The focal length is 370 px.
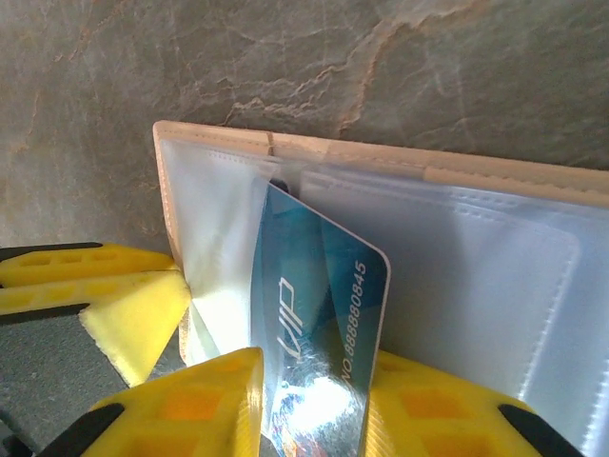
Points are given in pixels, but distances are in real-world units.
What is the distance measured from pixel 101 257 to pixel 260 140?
92 mm

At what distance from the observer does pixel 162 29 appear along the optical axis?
5.40 inches

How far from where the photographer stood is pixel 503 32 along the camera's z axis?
67 mm

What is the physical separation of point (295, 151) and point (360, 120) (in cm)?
1.8

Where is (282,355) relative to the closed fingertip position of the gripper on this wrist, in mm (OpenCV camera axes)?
(-7, 0, 7)

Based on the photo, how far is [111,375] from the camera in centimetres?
11.9

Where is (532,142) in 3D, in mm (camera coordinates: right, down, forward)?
(41, -15, 67)

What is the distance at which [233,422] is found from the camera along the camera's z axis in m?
0.06

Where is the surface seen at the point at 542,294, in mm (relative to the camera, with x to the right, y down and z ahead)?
(39, 12, 62)

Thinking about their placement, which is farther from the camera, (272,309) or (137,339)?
(137,339)

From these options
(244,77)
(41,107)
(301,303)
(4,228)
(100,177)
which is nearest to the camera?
(301,303)

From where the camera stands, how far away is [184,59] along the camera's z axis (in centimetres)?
13.2

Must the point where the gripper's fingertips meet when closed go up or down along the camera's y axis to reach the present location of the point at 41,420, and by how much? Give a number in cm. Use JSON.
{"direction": "down", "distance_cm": 2.5}

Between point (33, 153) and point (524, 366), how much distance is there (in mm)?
329

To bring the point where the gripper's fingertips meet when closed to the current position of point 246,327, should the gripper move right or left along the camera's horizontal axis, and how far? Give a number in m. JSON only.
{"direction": "left", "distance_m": 0.020}

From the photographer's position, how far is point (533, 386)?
0.215 ft

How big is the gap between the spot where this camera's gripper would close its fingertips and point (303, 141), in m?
0.06

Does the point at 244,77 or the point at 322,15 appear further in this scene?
the point at 244,77

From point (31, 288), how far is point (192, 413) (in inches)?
3.41

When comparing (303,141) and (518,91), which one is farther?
(303,141)

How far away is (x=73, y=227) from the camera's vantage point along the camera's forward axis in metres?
0.24

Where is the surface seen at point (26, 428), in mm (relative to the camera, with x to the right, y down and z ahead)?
(-86, 62, 112)

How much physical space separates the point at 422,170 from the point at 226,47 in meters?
0.08

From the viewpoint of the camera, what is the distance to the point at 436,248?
0.238 ft

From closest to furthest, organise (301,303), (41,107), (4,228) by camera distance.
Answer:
1. (301,303)
2. (41,107)
3. (4,228)

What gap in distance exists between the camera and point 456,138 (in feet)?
0.25

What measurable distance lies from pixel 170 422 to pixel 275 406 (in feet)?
0.18
